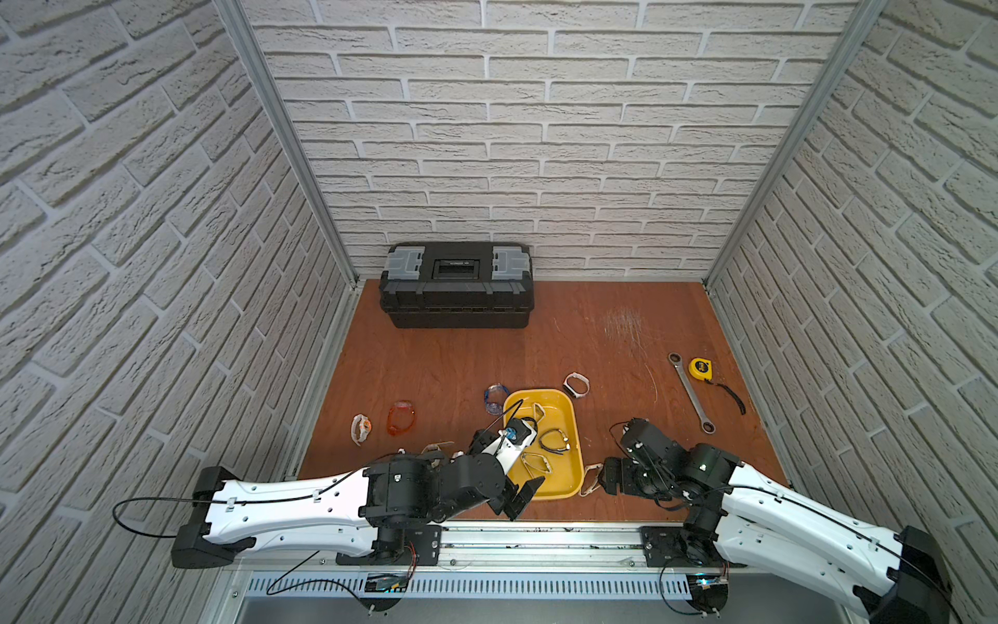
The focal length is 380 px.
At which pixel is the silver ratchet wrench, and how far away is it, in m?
(675, 358), 1.040 m
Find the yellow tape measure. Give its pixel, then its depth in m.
(701, 368), 0.995 m
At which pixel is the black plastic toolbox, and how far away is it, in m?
(424, 285), 0.978 m
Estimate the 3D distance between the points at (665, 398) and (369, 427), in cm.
74.3
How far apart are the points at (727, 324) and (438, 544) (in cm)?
102.7
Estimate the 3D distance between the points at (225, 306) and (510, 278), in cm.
61.2
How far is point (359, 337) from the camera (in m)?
1.094
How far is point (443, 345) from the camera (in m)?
1.065
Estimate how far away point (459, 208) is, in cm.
107.5
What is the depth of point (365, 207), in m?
1.071
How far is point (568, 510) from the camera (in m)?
0.805
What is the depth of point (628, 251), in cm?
119.9
